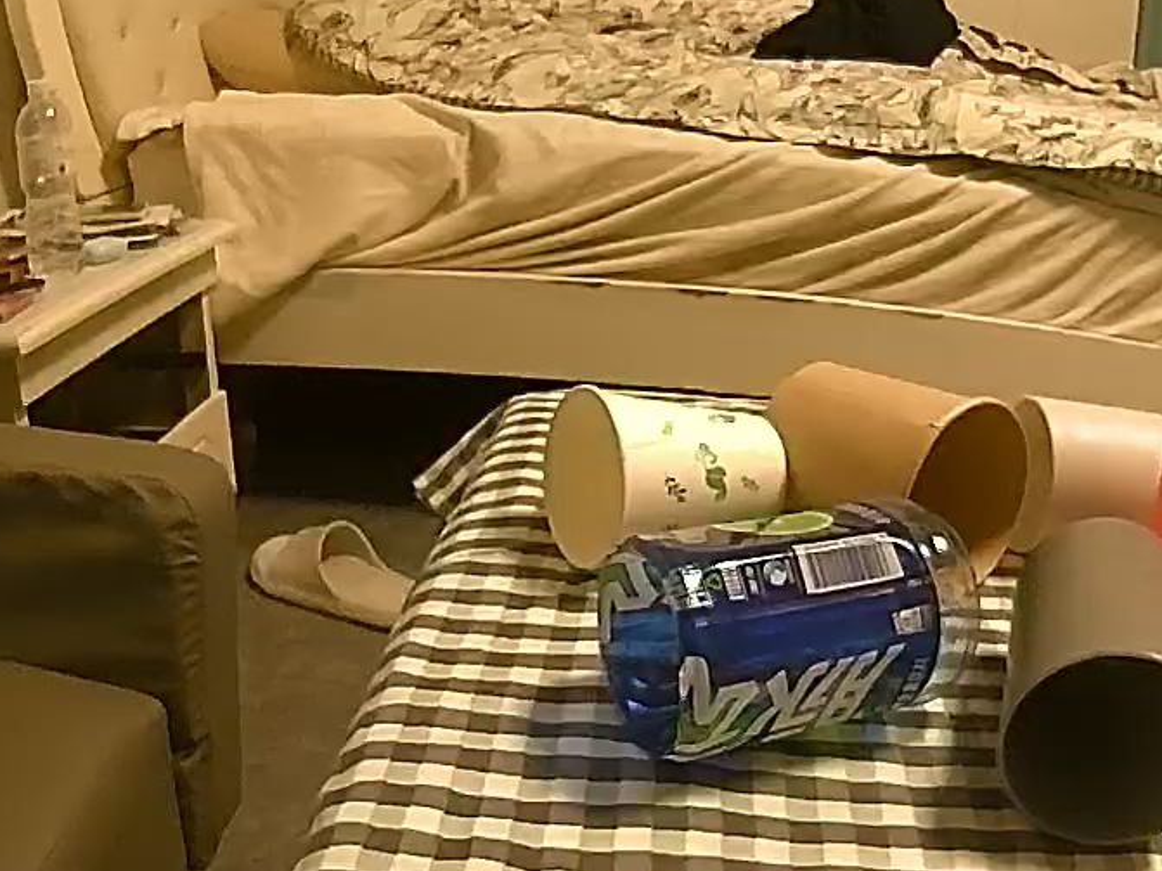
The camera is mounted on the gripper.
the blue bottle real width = 7 cm
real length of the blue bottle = 12 cm
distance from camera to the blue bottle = 30 cm
